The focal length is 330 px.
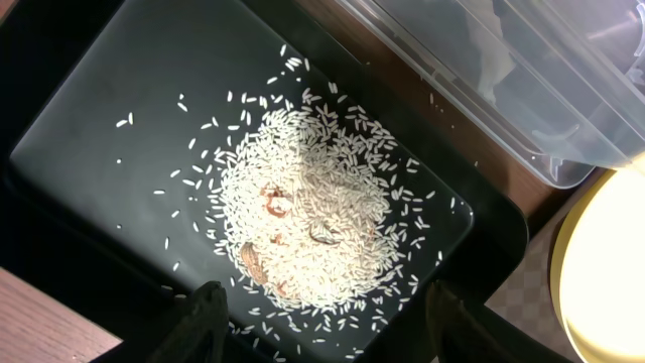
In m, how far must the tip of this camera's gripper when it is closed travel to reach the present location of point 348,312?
0.14

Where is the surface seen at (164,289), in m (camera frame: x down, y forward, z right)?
(0.068, 0.205, -0.101)

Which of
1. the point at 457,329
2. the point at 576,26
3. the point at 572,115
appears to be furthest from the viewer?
the point at 576,26

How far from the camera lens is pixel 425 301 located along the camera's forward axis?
0.22m

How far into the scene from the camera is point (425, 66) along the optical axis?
7.78 inches

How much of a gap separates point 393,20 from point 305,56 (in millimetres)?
55

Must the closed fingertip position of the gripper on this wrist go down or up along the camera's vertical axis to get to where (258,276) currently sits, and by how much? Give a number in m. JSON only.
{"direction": "down", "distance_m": 0.027}

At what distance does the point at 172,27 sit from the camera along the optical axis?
18.1cm

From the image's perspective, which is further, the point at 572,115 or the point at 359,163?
the point at 359,163

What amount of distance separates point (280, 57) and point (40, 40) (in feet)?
0.39

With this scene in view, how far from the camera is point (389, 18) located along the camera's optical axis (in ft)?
0.62

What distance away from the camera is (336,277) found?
212 millimetres

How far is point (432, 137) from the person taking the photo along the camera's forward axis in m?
0.20

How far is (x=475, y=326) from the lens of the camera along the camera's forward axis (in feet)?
0.23

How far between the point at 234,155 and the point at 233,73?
0.156 feet

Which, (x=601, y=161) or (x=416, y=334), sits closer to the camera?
(x=601, y=161)

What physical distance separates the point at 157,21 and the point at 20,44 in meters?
0.06

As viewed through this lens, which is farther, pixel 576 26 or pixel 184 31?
pixel 576 26

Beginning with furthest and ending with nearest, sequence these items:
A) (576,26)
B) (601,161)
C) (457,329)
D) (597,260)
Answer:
(597,260), (576,26), (601,161), (457,329)

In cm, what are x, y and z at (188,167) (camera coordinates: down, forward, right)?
(-0.8, 19.5, -8.1)

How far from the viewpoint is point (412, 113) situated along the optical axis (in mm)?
195

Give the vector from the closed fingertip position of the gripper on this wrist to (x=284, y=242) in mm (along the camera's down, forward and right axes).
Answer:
(4, 109, -24)

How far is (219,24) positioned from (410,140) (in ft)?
0.43

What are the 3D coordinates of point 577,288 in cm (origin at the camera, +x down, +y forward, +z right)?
(7.7, 23.4, 18.2)

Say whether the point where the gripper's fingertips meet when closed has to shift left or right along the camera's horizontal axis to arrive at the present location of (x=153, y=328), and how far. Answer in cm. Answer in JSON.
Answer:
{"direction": "left", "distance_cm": 3.3}

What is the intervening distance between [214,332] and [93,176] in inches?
6.06

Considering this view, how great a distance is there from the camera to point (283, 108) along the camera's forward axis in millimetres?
194
